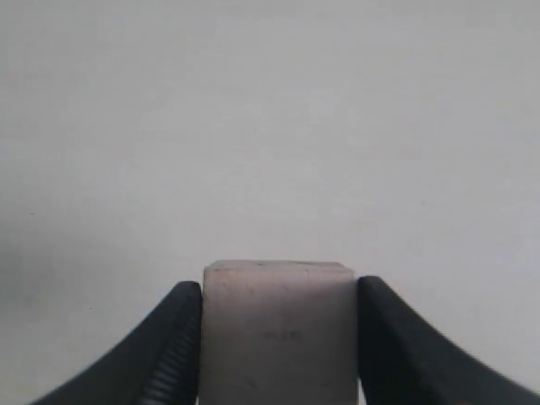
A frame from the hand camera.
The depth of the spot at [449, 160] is 9 in.
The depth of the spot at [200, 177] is 9 in.
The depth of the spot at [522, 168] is 9 in.
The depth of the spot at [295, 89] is 10 in.
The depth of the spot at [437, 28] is 10 in.
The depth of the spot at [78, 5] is 10 in.
